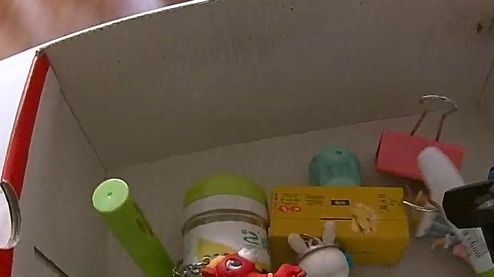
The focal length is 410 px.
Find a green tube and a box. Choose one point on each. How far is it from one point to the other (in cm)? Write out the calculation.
Green tube: at (113, 201), depth ≈ 15.7 cm
Box: at (370, 216), depth ≈ 20.1 cm
Gap across the image ≈ 11.3 cm
Depth gap = 20.1 - 15.7 = 4.4 cm
Total distance = sqrt(gap across the image^2 + depth gap^2) = sqrt(11.3^2 + 4.4^2) = 12.1 cm
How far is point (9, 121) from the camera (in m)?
0.310
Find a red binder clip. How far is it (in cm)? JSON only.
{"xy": [397, 152], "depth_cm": 22.5}
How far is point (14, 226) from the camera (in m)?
0.137
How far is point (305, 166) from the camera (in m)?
0.257
